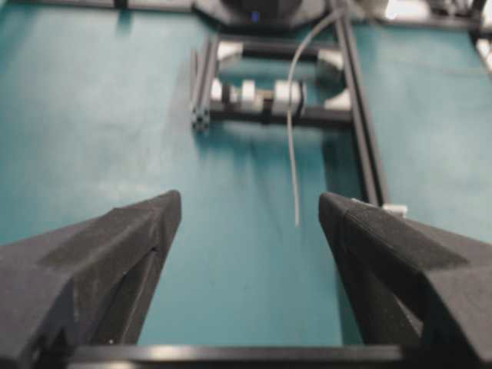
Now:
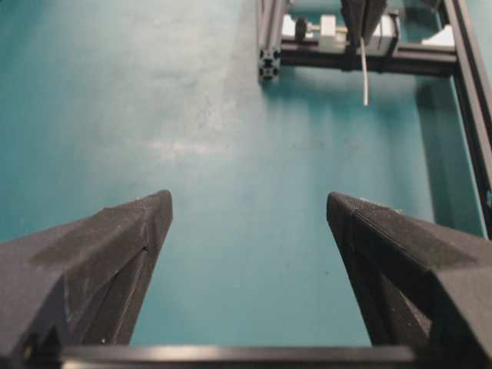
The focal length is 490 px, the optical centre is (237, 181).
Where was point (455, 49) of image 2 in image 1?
[351, 110]
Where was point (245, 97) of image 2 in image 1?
[180, 146]
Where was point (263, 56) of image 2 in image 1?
[195, 113]
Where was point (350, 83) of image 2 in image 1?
[268, 136]
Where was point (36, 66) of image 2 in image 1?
out of view
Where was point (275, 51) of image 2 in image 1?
[205, 110]
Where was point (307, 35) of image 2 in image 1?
[232, 97]
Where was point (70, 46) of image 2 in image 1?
[25, 101]
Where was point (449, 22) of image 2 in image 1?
[347, 89]
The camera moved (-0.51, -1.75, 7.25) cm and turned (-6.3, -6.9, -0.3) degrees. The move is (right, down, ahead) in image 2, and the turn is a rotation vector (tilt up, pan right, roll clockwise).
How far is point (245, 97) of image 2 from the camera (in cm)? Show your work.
Match in image 1: (180, 146)
Lens distortion: small
Corrected for the turn = (180, 146) rotated by (6.3, 6.9, 0.3) degrees = (239, 91)
Shift in x = 239 − 245 = -6 px, too small to triangulate
Estimated depth ≈ 43.0 cm
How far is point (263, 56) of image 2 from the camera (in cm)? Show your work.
Match in image 1: (195, 113)
Lens distortion: small
Corrected for the turn = (195, 113) rotated by (6.3, 6.9, 0.3) degrees = (254, 57)
Shift in x = 254 − 263 = -9 px, too small to triangulate
Estimated depth ≈ 42.4 cm
